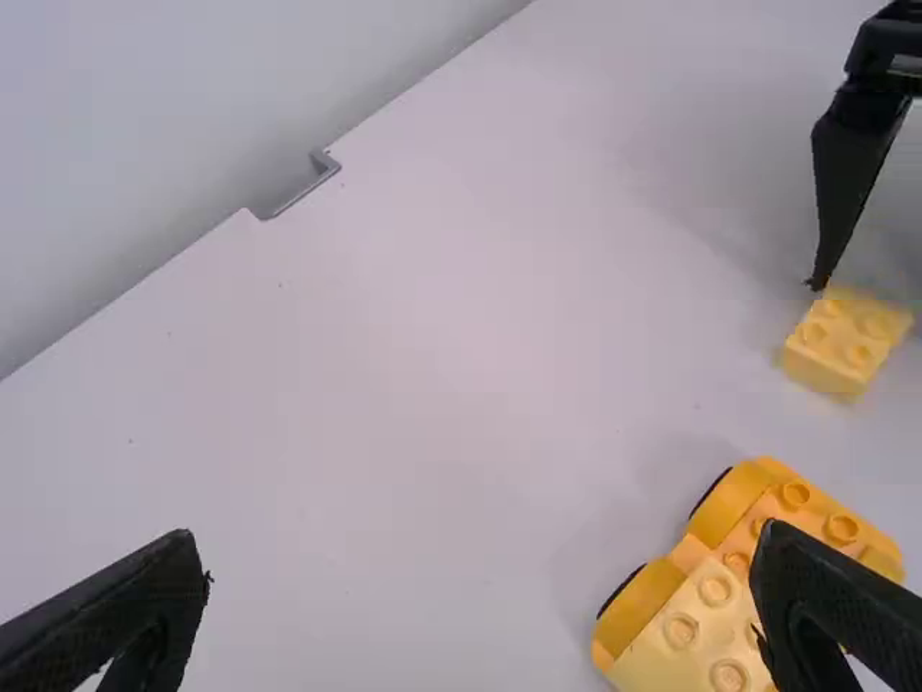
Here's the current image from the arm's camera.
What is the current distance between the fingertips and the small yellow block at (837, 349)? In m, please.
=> It's 0.190m.
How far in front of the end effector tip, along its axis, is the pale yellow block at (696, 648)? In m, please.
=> 0.035m in the pointing direction.
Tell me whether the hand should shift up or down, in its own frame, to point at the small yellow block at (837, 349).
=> Move down.
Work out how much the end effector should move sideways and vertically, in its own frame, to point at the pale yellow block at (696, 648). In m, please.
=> Move 0.063m right and 0.072m down.
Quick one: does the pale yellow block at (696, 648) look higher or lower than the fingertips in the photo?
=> The pale yellow block at (696, 648) is lower in the photo.
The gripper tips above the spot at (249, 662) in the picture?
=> Yes.
